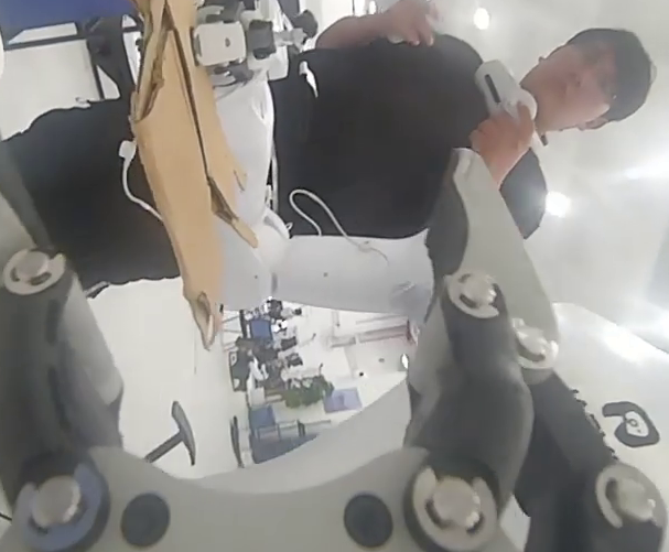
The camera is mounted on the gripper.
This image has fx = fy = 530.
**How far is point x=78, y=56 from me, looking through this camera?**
approximately 283.8 centimeters

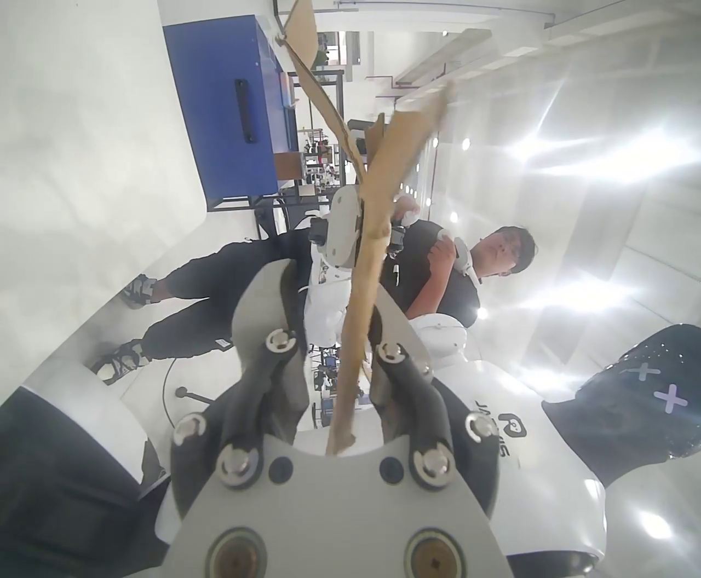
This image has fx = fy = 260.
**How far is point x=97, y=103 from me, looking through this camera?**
approximately 30.5 centimeters

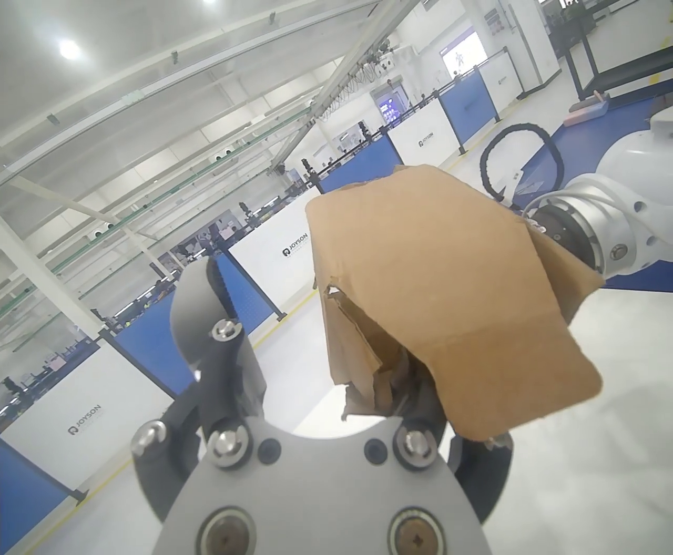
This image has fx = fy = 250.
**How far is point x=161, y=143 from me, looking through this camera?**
approximately 453.9 centimeters

